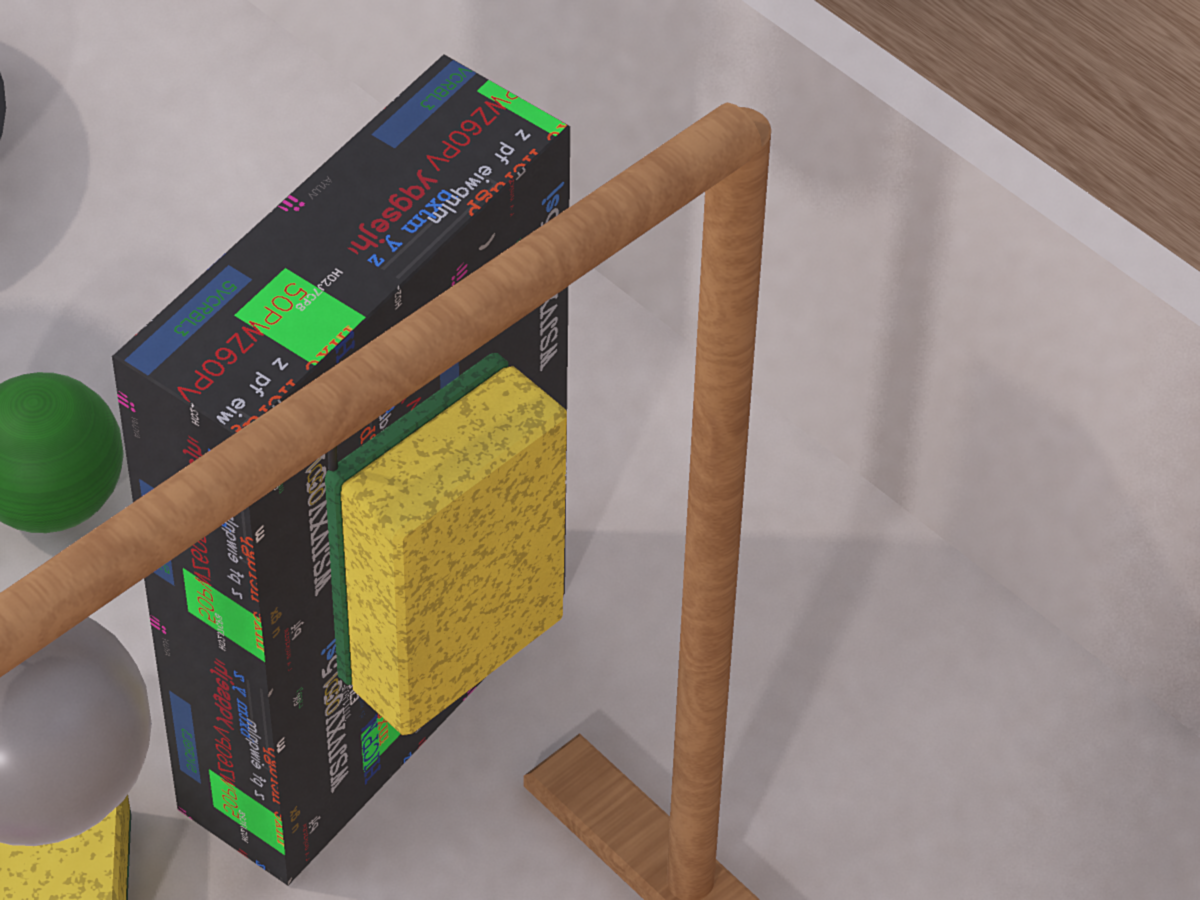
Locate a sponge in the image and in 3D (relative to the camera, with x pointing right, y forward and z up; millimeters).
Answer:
(448, 542), at (-43, 1033, -26)

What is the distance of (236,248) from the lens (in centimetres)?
124.1

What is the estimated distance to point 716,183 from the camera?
106.2 centimetres

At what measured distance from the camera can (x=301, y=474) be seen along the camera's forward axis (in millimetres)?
1242

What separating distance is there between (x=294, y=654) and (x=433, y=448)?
11.78 inches

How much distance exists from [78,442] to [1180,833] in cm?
46.9

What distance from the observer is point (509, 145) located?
127.2 centimetres

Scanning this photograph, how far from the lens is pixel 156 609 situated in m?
1.324

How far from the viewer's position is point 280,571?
1267mm

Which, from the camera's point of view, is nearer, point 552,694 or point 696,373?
point 696,373

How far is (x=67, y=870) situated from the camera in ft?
4.513

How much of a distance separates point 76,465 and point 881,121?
14.10 inches

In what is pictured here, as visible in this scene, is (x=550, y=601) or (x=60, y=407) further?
(x=60, y=407)

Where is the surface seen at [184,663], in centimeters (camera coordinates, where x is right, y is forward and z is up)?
(-15.3, 133.9, -7.9)

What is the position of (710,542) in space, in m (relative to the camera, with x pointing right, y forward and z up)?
(0.037, 1.217, -0.031)

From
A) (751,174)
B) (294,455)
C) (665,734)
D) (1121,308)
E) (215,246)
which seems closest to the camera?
(294,455)

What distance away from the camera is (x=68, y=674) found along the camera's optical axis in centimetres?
97.0

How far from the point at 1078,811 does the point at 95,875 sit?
0.387m
